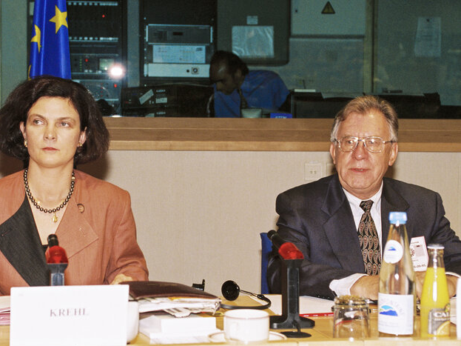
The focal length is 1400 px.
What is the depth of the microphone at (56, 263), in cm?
250.1
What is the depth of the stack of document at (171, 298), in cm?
271.6
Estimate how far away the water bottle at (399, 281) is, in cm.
261.8
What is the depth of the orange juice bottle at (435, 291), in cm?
257.9
